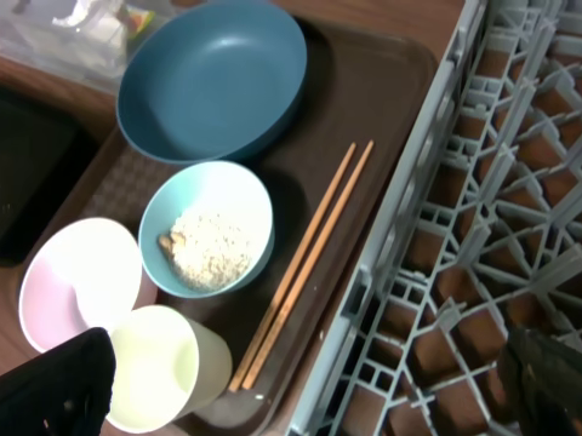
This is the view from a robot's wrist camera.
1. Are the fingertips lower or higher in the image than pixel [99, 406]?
Higher.
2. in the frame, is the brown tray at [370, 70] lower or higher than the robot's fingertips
Higher.
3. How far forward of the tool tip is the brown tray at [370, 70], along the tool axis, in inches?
14.1 inches.
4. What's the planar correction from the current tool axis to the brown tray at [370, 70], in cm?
Right by 6.9 centimeters, up by 4.0 centimeters.
